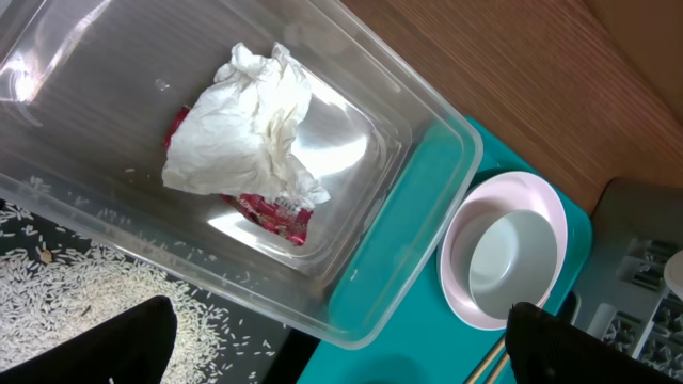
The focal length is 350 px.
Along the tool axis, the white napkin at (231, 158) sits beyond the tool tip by 0.169 m.
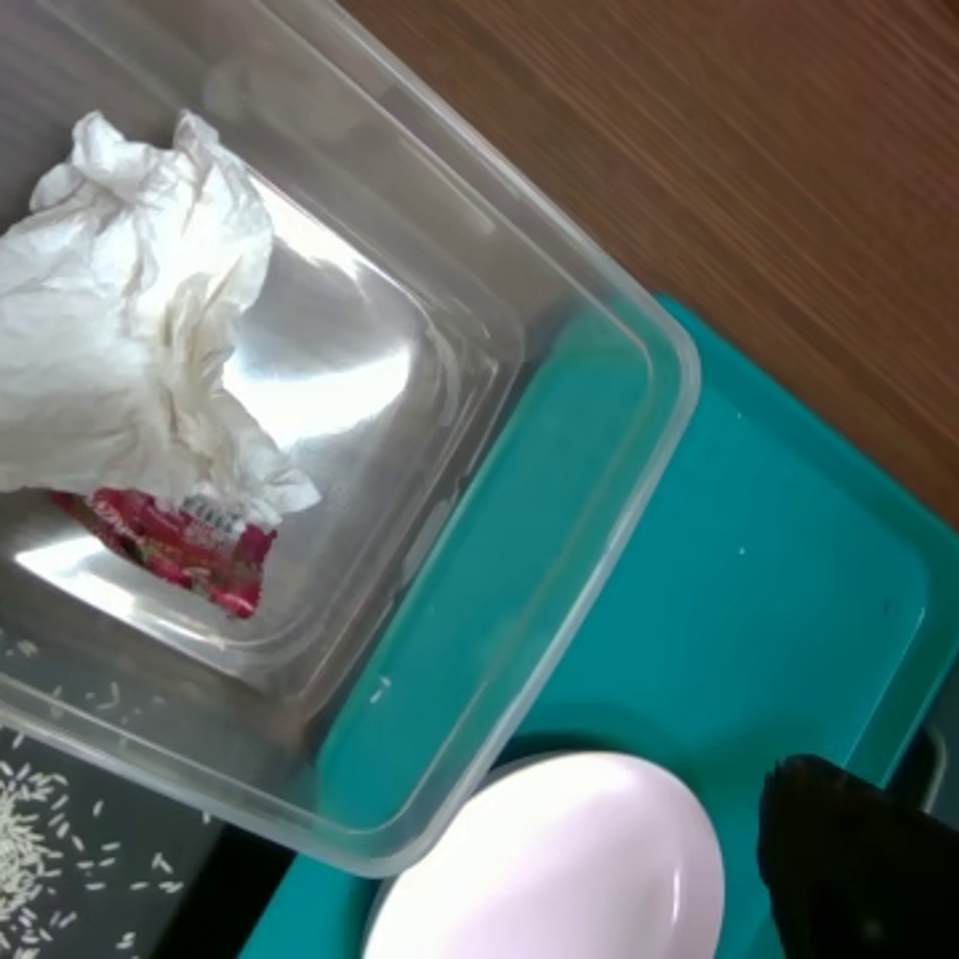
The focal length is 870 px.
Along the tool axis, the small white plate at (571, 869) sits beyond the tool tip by 0.209 m.
